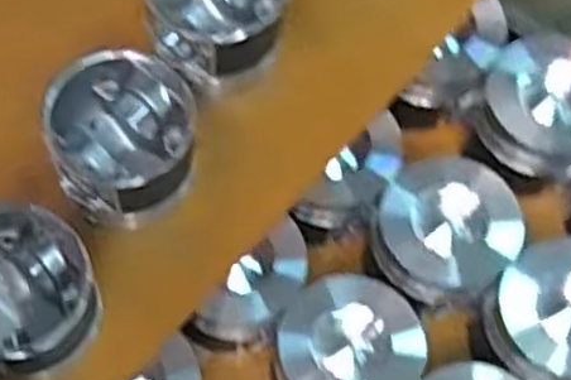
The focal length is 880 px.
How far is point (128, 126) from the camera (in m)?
0.638
